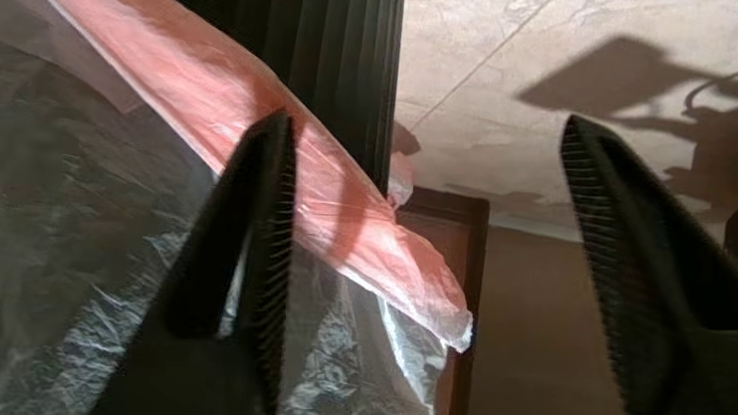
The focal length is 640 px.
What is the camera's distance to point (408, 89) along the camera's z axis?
66.3 centimetres

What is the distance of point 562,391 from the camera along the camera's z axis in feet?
3.647

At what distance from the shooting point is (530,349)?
107.6 centimetres

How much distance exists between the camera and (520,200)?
3.069 ft

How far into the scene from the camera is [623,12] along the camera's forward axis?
0.463m

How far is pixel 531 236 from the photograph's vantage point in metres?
1.067

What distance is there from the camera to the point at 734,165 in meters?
0.654

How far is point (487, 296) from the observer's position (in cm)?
103.7

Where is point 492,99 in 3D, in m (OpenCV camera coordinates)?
(0.124, -0.109, 0.635)

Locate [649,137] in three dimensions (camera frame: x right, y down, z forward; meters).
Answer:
(0.285, -0.071, 0.641)

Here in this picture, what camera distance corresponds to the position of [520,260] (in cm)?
105.2

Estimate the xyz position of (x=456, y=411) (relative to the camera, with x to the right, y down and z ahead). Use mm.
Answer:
(129, 297, 959)
